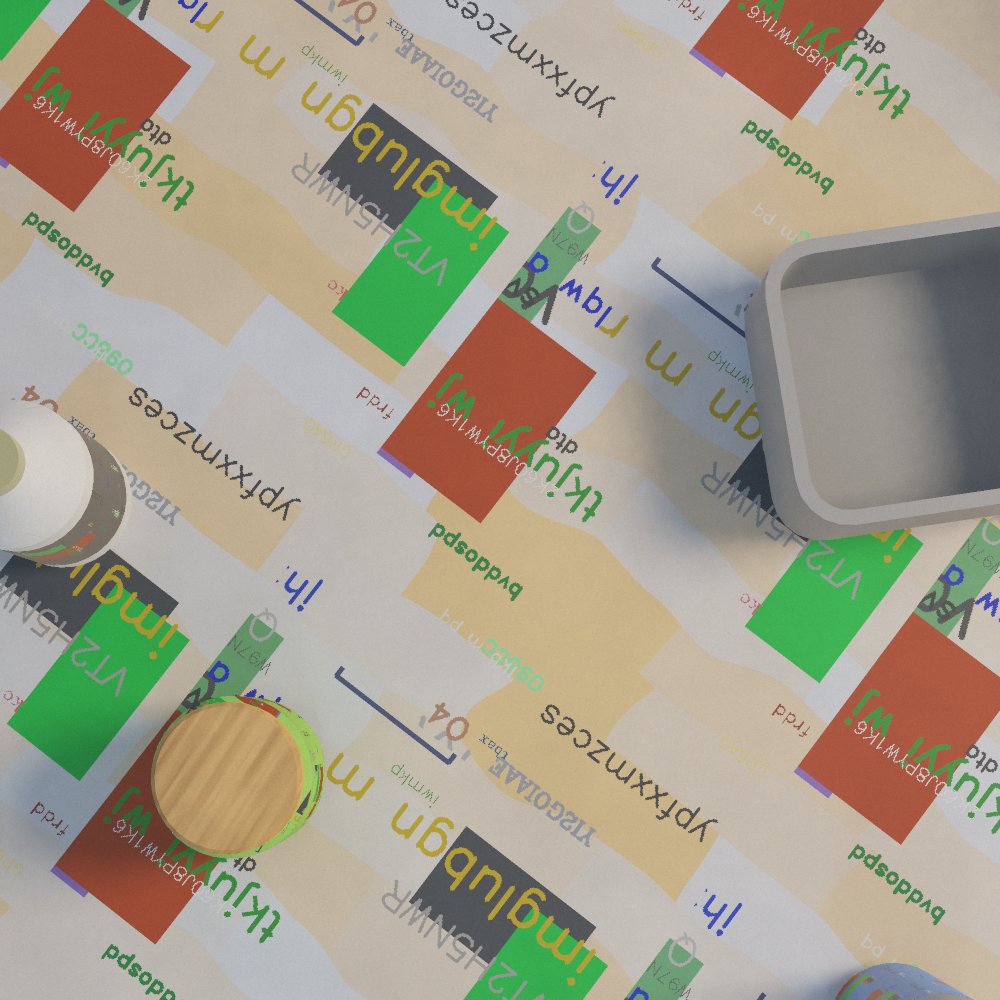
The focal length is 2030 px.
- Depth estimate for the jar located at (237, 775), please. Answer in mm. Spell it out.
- nine hundred twenty-six millimetres
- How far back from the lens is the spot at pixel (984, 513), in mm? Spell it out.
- one thousand twelve millimetres
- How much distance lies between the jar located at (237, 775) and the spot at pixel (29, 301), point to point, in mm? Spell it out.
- two hundred eighty-nine millimetres
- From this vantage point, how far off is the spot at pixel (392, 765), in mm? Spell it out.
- one thousand twenty-six millimetres
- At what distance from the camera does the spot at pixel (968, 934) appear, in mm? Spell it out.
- one thousand eighteen millimetres
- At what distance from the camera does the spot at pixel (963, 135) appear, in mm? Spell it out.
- one thousand sixty-two millimetres
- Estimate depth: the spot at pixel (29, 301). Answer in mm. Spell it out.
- one thousand fifty-one millimetres
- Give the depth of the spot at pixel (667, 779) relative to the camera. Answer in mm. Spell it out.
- one thousand twenty-six millimetres
